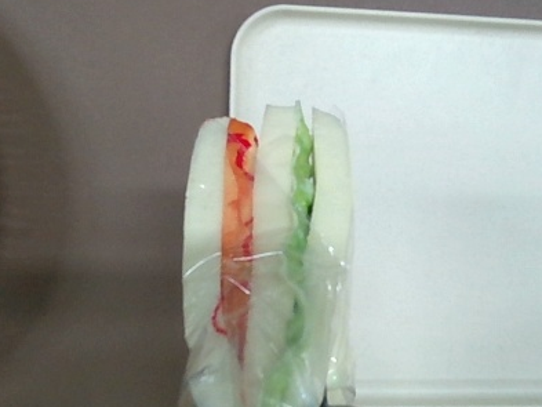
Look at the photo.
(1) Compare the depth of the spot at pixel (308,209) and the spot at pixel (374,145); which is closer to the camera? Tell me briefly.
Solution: I'd say the spot at pixel (308,209).
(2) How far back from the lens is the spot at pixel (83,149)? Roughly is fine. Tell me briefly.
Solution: Roughly 362 mm.
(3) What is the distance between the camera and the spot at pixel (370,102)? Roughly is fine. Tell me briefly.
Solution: Close to 348 mm.
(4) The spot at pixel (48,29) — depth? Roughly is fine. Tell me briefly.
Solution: 356 mm or so.
